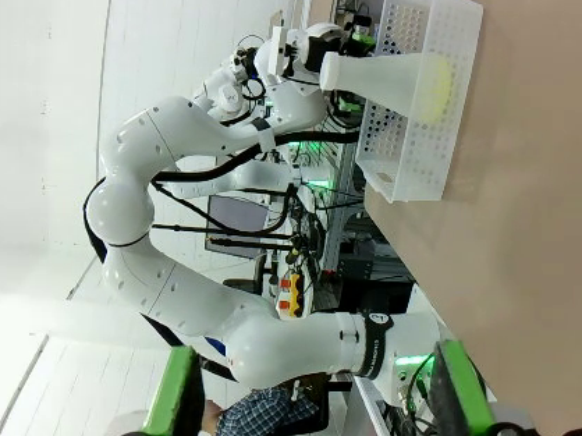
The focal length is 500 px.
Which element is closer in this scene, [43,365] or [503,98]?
[503,98]

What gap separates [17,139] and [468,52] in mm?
4411

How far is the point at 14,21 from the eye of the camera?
3.684 metres

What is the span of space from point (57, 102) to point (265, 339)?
3991 mm

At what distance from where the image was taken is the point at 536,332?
16.83 inches

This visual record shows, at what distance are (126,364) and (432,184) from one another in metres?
3.217

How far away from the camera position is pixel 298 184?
2.033 metres

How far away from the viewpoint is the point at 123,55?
4018 mm

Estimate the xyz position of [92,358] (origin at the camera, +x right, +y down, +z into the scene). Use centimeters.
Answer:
(-142.7, 100.3, 332.4)

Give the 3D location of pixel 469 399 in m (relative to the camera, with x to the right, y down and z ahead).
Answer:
(0.047, 0.048, 0.121)

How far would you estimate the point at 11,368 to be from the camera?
9.889ft

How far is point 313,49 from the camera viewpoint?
0.756 meters

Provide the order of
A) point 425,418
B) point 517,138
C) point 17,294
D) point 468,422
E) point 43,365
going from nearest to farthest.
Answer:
point 468,422 < point 517,138 < point 425,418 < point 43,365 < point 17,294

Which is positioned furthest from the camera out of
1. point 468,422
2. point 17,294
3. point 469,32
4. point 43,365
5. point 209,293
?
point 17,294

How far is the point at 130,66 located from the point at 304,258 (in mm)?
2740

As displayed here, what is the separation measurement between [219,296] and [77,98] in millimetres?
3868

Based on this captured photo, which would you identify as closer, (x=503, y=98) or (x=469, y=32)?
(x=503, y=98)

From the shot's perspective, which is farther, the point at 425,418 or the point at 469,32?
the point at 425,418

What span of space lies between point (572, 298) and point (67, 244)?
4.717 metres

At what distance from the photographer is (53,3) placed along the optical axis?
370.8 cm

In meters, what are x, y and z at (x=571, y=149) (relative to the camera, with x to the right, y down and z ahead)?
(0.253, -0.062, 0.403)

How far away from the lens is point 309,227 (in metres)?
2.235

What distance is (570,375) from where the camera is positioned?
370 millimetres
